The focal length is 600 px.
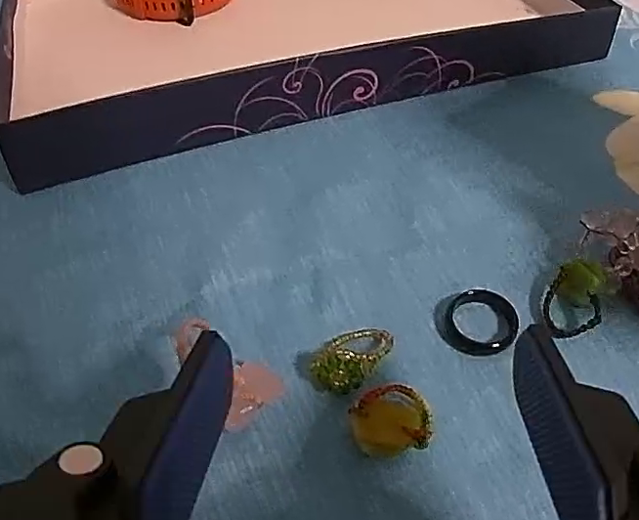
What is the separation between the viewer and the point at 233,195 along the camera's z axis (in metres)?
0.213

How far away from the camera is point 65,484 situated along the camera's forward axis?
7.5 cm

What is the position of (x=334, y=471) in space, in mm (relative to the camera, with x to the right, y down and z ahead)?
(3, 54, 146)

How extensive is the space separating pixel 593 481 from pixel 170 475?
61mm

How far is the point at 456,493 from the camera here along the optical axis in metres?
0.142

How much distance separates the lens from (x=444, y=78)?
0.829 ft

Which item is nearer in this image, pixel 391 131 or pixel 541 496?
pixel 541 496

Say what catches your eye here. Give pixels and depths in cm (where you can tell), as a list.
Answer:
- dark blue box [308, 90]: 22.9 cm
- green beaded ring [352, 361]

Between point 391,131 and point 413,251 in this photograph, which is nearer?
point 413,251

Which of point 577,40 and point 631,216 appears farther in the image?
point 577,40

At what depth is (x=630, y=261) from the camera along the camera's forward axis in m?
0.188

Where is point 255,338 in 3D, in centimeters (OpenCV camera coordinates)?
(-1.9, 2.3, 17.3)

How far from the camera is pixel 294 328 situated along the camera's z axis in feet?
0.576

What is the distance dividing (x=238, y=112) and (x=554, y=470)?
0.575 ft

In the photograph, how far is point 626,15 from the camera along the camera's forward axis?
0.328 m

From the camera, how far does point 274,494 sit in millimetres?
142

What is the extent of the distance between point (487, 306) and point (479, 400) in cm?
3.3

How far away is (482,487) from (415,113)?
15.9cm
